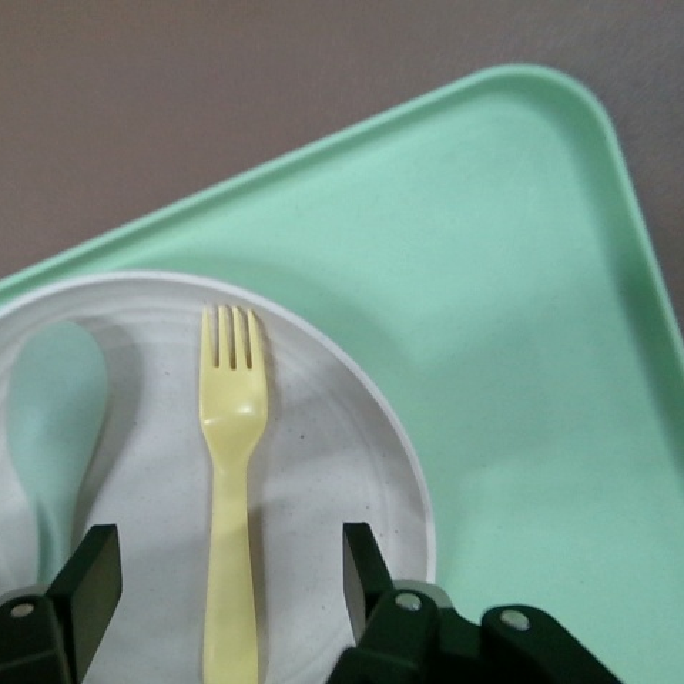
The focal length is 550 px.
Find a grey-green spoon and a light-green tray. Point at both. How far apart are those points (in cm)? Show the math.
Grey-green spoon: at (57, 413), depth ≈ 19.2 cm
Light-green tray: at (493, 270), depth ≈ 19.6 cm
Gap across the image ≈ 16.2 cm
Depth gap = 19.6 − 19.2 = 0.4 cm
Straight-line distance = √(gap across the image² + depth gap²) = √(16.2² + 0.4²) = 16.2 cm
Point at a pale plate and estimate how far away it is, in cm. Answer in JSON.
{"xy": [356, 443], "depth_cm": 20.2}
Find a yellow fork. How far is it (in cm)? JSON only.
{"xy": [232, 458], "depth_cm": 20.4}
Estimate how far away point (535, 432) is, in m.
0.202
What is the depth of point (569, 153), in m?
0.189
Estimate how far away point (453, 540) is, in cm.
21.0
